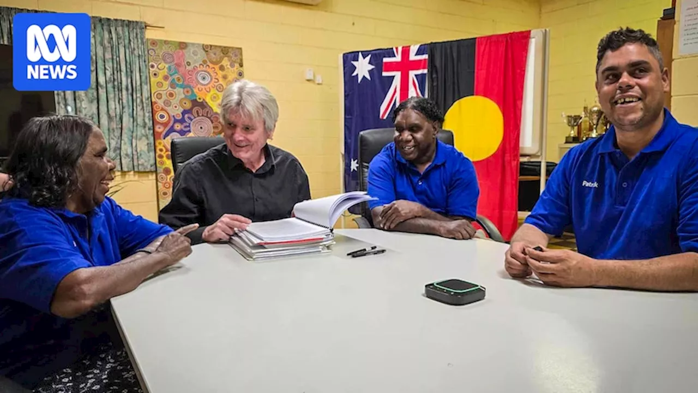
Operator: Could you tell me how far apart the aboriginal flag at [483, 112] and the man with white hair at [237, 172] really are, in feet? Just the number.
Robot: 6.4
Operator: How much distance separates the camera from the colourful canvas painting at [187, 96], in feet? Just the number.
Robot: 12.5
Operator: Which has the larger distance to the camera, the aboriginal flag at [483, 112] or the black recording device at [454, 291]?
Robot: aboriginal flag
